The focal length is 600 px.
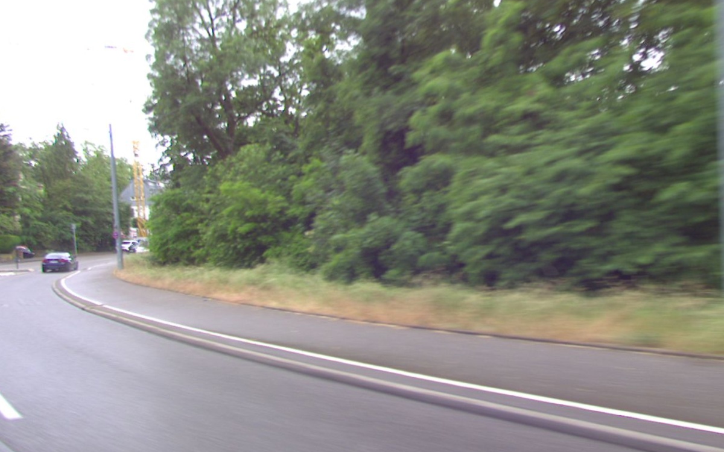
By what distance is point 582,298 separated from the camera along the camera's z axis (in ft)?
30.2

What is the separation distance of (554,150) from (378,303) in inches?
198

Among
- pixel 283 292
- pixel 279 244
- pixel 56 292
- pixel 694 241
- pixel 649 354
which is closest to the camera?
pixel 649 354

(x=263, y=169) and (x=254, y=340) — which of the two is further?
(x=263, y=169)

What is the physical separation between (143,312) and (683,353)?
45.1 ft

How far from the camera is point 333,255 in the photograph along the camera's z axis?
2034 cm

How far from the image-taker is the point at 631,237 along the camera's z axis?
33.2ft

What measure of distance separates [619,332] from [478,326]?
247cm

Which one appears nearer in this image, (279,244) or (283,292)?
(283,292)

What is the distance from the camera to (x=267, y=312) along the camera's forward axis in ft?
47.6

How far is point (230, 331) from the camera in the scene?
11.8 m

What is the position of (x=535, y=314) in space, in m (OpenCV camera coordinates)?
(2.69, 1.33, 9.07)

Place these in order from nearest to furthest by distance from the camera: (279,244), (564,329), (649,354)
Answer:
1. (649,354)
2. (564,329)
3. (279,244)

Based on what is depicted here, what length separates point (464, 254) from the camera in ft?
50.4

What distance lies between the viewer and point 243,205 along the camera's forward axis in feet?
87.1

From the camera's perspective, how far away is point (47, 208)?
271ft

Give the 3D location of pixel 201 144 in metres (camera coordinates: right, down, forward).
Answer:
(-9.82, -4.81, 38.37)

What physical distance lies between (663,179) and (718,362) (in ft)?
14.5

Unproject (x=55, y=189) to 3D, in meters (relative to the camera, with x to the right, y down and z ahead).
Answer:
(-38.87, -4.42, 80.46)

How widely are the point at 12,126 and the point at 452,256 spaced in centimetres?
7405

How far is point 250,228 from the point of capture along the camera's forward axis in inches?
1012

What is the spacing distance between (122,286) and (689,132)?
80.0 ft

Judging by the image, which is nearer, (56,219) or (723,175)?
(723,175)
